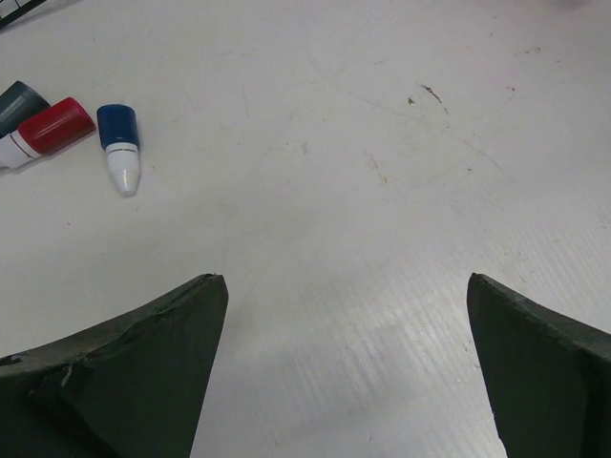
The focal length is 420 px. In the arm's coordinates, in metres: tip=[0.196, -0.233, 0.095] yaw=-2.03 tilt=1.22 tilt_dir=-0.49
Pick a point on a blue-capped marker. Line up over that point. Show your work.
Blue-capped marker: at (115, 114)
Where the gripper would land: (334, 317)
Error right in the image ≈ -0.130 m
Error up in the image ≈ 0.109 m
Image right, in the arm's axes = (cos(yaw), sin(yaw)) = (cos(-2.03), sin(-2.03)) = (-0.443, -0.896)
Image up, in the arm's axes = (-sin(yaw), cos(yaw)) = (0.896, -0.443)
Move = error right · image right + error up · image up = -0.130 · (-0.443, -0.896) + 0.109 · (0.896, -0.443) = (0.155, 0.068) m
Target = tip + move = (0.196, -0.233) + (0.155, 0.068) = (0.351, -0.165) m
Length of the move = √(0.155² + 0.068²) = 0.169 m
Lined up already (within 0.02 m)? 0.169 ≥ 0.02, so no
